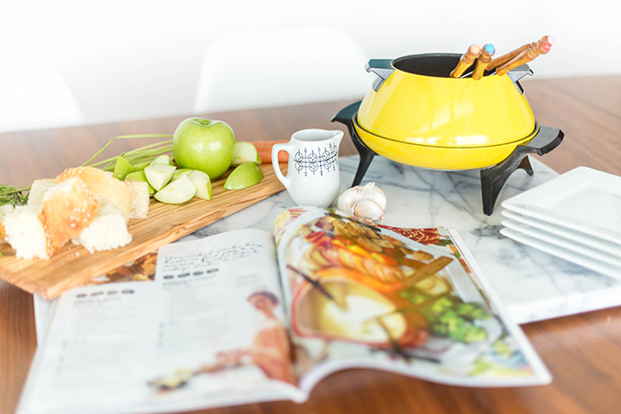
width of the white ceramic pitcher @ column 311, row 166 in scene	7 cm
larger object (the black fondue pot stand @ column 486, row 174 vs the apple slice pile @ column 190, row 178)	the black fondue pot stand
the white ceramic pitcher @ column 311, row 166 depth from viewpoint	74 cm
